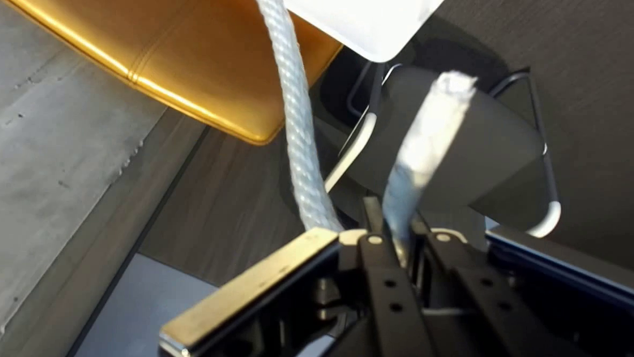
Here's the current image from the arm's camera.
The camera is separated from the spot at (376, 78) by 1024 millimetres.
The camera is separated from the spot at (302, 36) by 575 millimetres.
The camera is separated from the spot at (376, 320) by 87 millimetres.
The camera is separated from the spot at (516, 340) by 82 millimetres.
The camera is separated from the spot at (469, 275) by 106 millimetres.
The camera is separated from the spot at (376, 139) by 1189 millimetres.
